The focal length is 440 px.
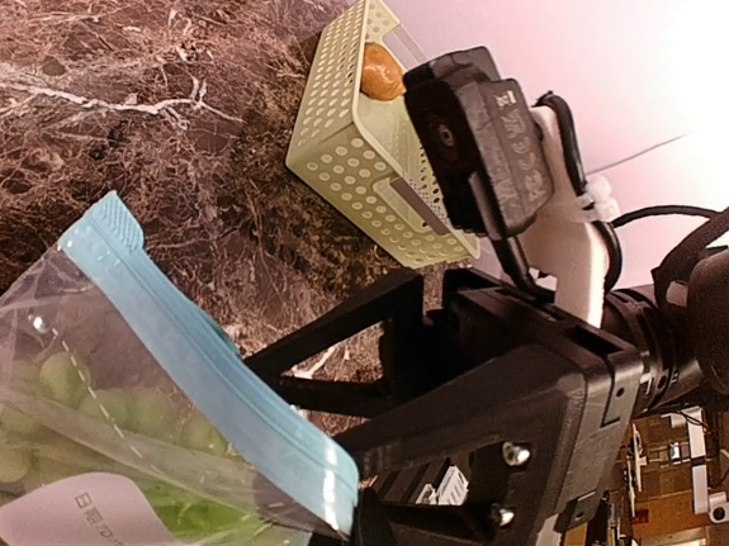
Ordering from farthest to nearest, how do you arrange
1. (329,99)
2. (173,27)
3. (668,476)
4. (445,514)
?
(668,476) > (329,99) > (173,27) > (445,514)

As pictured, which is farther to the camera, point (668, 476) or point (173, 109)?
point (668, 476)

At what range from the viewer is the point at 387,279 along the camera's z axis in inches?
6.78

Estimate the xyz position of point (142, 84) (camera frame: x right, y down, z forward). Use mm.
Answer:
(-151, -131, 252)

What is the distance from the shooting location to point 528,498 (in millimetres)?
96

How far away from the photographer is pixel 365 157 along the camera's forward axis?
330 mm

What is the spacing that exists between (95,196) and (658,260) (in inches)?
29.02

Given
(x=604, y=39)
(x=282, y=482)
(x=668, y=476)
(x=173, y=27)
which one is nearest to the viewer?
(x=282, y=482)

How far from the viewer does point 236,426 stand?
6.9 centimetres

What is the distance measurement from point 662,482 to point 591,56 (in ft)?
14.025

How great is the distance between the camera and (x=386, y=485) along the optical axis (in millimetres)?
338

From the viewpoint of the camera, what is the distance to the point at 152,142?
0.250 meters

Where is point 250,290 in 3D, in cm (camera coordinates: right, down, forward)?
(-7.7, 1.2, 28.7)

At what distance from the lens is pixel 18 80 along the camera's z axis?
0.578ft

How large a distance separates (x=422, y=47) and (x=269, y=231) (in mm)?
496

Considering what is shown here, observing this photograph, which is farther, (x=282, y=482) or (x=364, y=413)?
(x=364, y=413)

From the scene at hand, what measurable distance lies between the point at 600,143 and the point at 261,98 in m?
0.498

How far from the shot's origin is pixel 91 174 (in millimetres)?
209

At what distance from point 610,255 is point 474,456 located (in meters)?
0.071

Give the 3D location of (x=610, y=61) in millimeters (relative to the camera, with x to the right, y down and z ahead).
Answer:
(368, -312, 523)

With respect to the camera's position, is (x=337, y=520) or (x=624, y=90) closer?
(x=337, y=520)

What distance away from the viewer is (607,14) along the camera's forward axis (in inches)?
19.60

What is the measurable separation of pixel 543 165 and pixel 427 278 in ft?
1.320
